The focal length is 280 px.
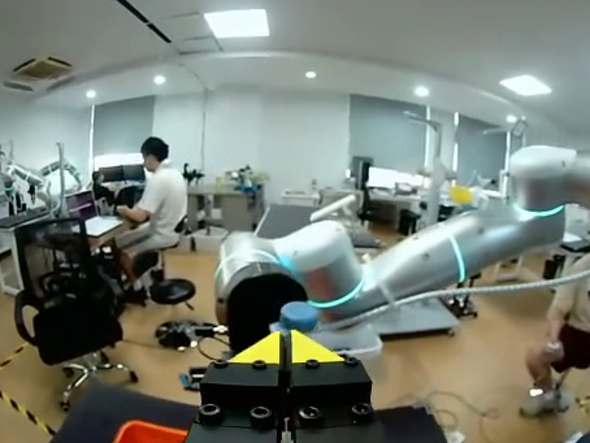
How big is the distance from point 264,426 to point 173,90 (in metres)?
5.450

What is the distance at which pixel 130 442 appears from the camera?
23.7 cm

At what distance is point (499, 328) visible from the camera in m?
1.801

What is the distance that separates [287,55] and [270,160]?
211.3 cm

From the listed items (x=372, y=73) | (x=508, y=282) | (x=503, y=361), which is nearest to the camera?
(x=503, y=361)

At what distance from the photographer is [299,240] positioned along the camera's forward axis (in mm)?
394

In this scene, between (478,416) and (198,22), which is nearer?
(478,416)

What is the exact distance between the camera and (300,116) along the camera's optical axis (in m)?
4.709

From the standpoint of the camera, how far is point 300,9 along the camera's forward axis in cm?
198.9

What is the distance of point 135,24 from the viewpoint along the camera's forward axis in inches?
73.42

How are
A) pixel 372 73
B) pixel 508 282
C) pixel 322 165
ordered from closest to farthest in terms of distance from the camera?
pixel 508 282 → pixel 372 73 → pixel 322 165

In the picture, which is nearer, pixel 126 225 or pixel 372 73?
pixel 126 225

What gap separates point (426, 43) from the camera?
7.522 ft

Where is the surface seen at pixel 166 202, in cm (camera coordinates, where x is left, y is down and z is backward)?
(100.8, -15.9, -201.5)

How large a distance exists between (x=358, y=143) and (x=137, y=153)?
169.45 inches

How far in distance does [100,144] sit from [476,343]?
22.325ft

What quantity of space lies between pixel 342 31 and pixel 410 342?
9.831 ft

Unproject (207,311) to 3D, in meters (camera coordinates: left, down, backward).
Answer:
(0.718, 0.738, -2.108)

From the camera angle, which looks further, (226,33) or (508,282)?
(508,282)

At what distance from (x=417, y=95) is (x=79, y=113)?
6.743 m

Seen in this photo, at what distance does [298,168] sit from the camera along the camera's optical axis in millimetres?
4886

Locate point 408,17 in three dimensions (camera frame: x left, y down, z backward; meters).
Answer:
(-1.061, -1.874, -1.859)

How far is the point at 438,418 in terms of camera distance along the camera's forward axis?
1.032 metres
